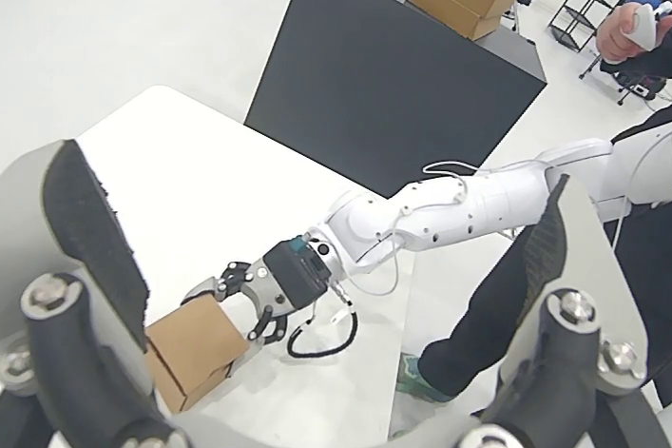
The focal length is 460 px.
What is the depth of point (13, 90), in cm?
160.8
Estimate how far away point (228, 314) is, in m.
0.55
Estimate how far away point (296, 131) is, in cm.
147.4
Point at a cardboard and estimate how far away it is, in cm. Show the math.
Pixel: (192, 352)
Edges: (165, 316), (215, 385)
Size in the image = √((215 - 165)² + (385 - 316)²) = 85 px
True size ≈ 8.7 cm
Distance from the camera = focal length × true size / size in the image = 460 × 8.7 / 85 = 47.1 cm
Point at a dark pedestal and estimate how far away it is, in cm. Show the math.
Pixel: (369, 87)
Edges: (281, 25), (499, 139)
Size in the image = √((499 - 281)² + (139 - 25)²) = 246 px
True size ≈ 70.4 cm
Distance from the camera = focal length × true size / size in the image = 460 × 70.4 / 246 = 131.6 cm
